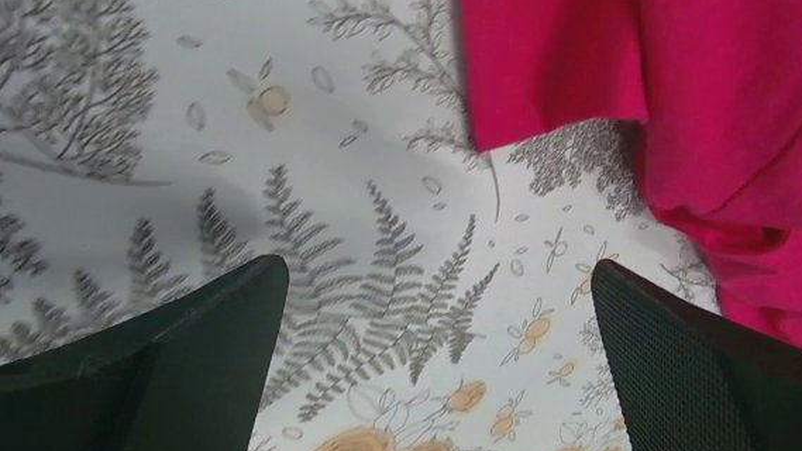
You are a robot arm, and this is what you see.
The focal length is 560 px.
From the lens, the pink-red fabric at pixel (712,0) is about 0.15 m away.
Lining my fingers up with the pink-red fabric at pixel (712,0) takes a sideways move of 0.08 m to the right.
